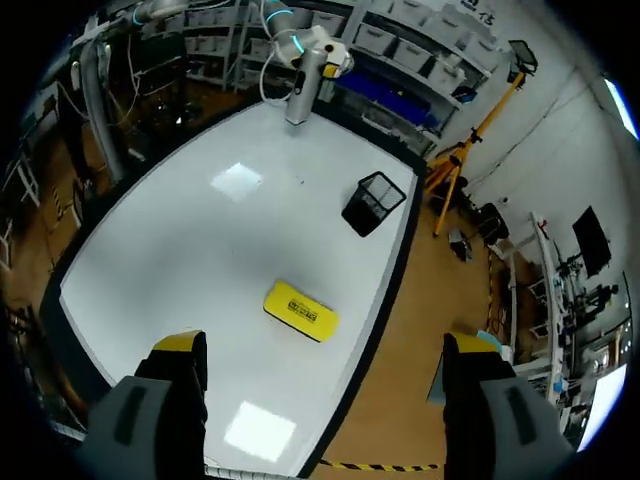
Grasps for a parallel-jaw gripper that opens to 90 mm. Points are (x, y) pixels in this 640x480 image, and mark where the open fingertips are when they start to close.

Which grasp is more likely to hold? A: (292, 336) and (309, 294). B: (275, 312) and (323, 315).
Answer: A

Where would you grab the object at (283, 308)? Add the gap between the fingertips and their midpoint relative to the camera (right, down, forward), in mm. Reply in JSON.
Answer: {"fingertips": [[288, 334], [310, 295]], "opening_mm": 73, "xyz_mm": [-39, 108, 313]}

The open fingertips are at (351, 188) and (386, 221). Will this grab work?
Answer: Yes

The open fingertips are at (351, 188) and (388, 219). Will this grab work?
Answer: Yes

